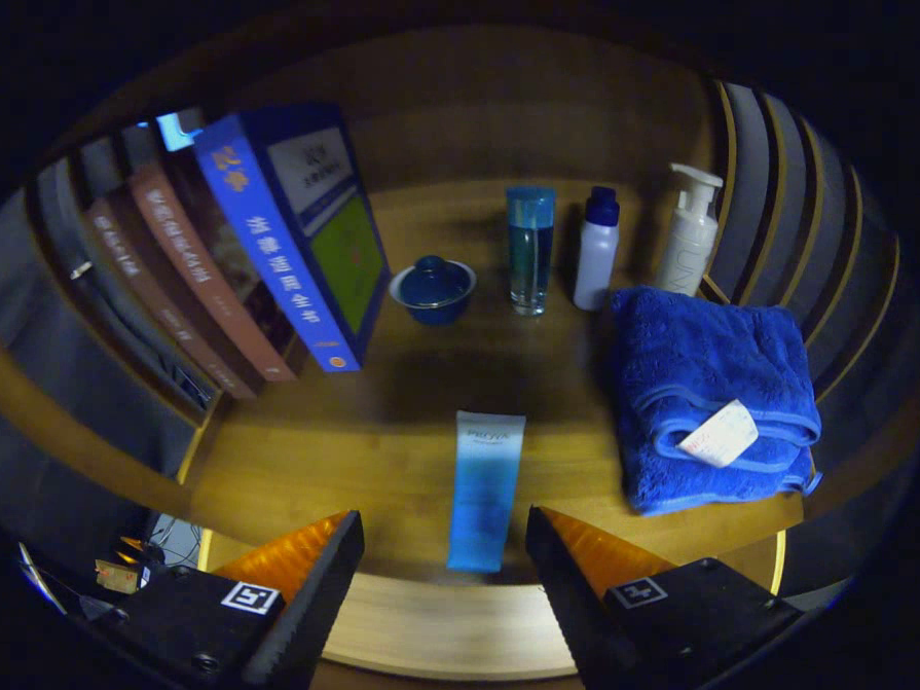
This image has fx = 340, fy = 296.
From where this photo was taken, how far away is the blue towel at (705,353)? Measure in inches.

6.9 inches

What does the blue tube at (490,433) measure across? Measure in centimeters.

3.8 centimeters

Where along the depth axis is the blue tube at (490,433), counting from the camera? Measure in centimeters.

23.4 centimeters

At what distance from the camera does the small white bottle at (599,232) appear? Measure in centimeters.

23.5 centimeters

